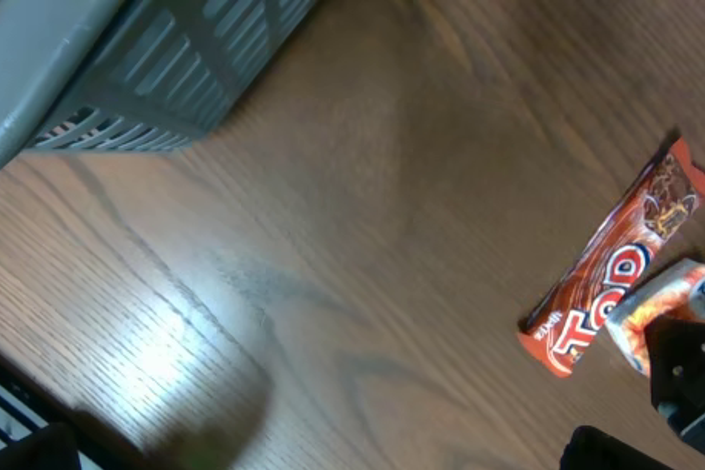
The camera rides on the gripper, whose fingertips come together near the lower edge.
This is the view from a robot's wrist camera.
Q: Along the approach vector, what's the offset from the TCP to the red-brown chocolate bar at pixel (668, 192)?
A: 25.7 centimetres
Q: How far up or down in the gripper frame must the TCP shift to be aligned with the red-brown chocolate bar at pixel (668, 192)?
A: down by 2.4 centimetres
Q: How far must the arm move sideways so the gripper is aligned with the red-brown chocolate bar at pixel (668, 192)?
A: right by 23.8 centimetres
